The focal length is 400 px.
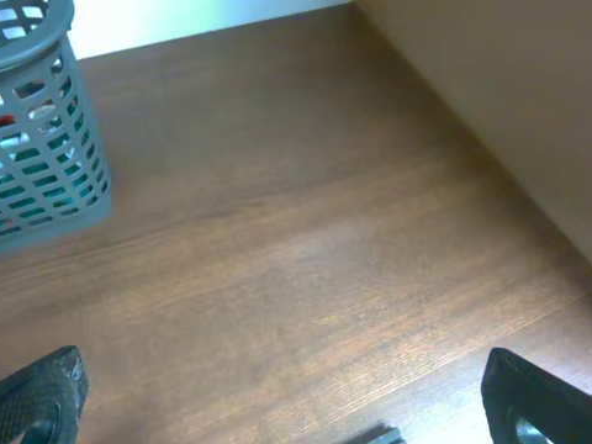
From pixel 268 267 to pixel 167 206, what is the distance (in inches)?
6.69

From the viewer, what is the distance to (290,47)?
76.9 cm

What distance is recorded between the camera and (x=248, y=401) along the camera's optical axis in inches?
16.90

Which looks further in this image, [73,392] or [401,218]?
[401,218]

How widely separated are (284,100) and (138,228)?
328 mm

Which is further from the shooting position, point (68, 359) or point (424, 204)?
point (424, 204)

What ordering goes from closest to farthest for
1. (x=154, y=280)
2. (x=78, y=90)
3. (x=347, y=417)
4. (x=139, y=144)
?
1. (x=78, y=90)
2. (x=347, y=417)
3. (x=154, y=280)
4. (x=139, y=144)

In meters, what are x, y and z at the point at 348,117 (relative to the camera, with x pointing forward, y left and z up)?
(0.674, -0.087, 0.175)

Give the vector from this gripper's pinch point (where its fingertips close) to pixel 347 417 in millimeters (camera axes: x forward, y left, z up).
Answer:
(333, -57, -174)

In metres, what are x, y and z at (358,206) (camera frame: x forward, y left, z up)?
(0.576, -0.088, 0.022)

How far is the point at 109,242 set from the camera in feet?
1.704

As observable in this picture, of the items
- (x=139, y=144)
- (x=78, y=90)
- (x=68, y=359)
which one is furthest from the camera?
(x=139, y=144)

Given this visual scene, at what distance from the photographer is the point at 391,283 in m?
0.515

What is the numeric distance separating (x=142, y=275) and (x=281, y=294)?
17.6 cm

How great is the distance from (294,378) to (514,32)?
538mm

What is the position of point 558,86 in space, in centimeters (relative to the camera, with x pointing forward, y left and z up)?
(51.9, -33.6, 17.3)

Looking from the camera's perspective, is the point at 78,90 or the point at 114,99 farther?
the point at 114,99

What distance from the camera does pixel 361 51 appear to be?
0.775 metres

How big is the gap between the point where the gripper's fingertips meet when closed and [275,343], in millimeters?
385

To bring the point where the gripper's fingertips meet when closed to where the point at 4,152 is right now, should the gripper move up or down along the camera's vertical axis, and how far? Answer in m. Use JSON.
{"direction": "up", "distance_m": 0.100}

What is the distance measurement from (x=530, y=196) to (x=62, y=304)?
2.172 ft

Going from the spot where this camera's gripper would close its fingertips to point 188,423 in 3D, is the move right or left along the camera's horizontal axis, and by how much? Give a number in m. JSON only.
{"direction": "left", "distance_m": 0.110}

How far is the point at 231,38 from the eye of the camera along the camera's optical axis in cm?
77.2

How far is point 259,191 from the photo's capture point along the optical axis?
0.579 metres

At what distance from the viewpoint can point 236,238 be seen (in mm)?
534

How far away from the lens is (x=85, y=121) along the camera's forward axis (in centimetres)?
41.5

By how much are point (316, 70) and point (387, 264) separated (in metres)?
0.400
